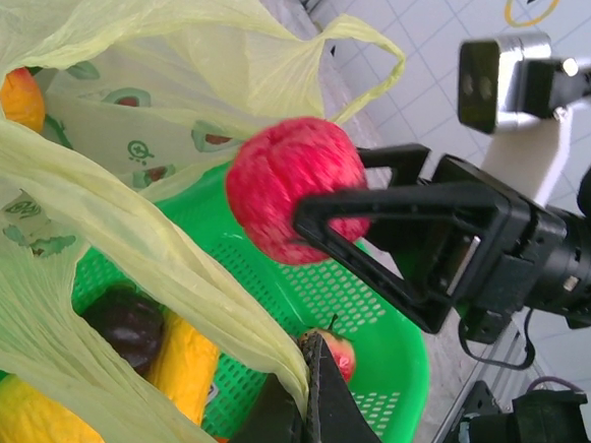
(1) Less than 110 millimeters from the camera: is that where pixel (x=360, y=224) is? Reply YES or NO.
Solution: NO
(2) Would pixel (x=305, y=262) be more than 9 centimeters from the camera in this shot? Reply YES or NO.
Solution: YES
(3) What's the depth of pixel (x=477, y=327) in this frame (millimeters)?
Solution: Depth: 170 millimeters.
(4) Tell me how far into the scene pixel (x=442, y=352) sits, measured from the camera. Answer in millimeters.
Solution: Approximately 558 millimeters.
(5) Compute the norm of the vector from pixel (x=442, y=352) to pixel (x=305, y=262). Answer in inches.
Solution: Approximately 17.9 inches.
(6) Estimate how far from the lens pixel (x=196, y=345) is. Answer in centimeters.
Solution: The depth is 28.1 centimeters.
